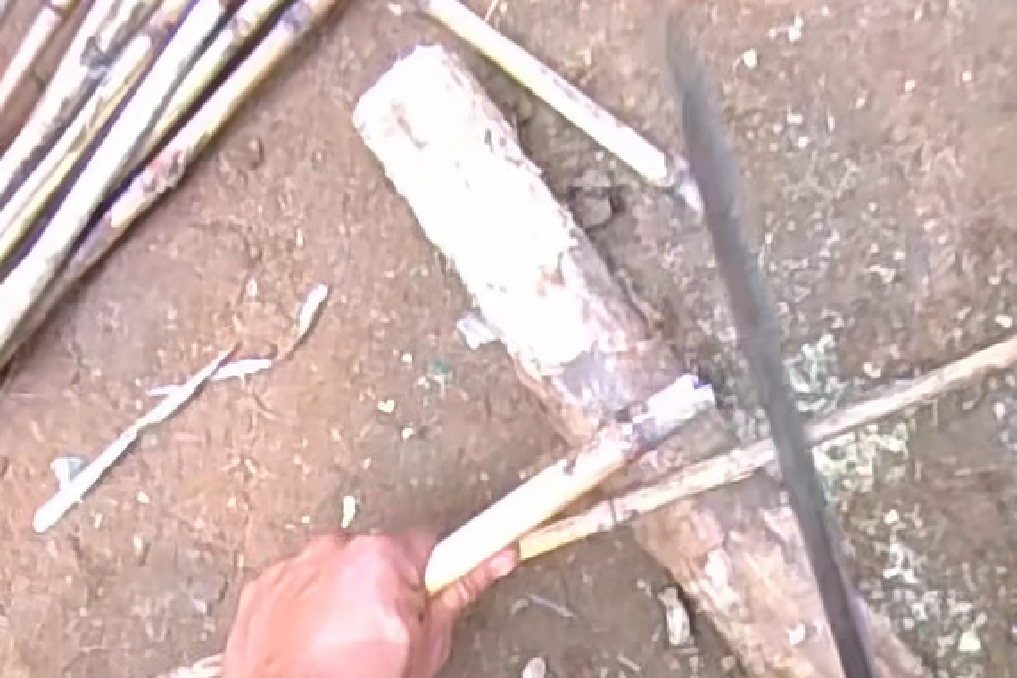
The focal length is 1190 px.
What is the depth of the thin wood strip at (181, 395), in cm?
63.1
